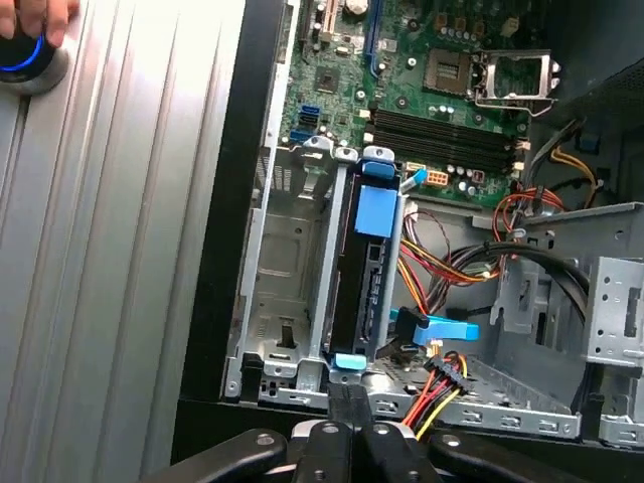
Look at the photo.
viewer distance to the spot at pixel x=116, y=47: 36.1cm
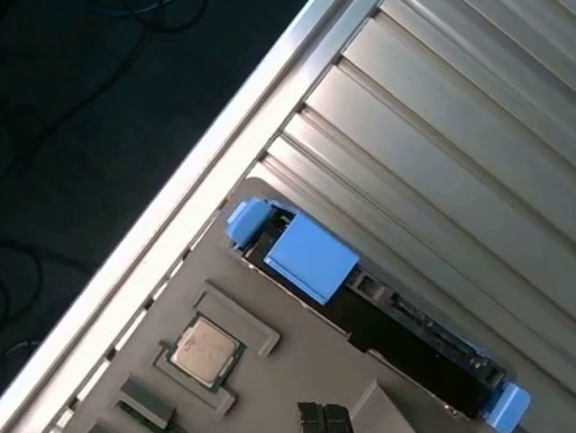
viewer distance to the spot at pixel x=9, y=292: 113.1cm
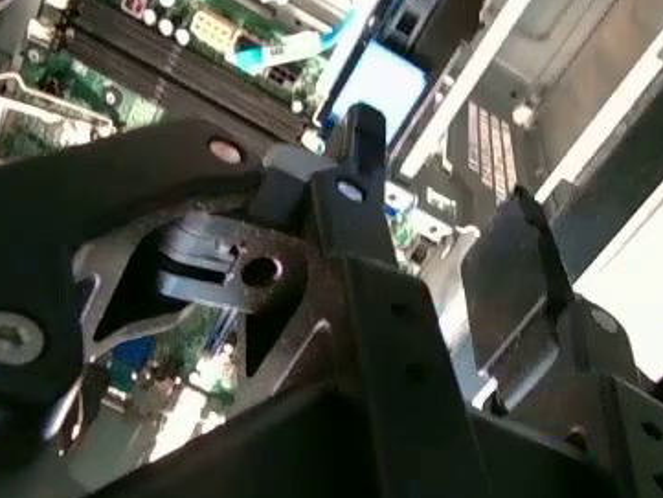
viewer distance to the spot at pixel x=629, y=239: 40.8cm
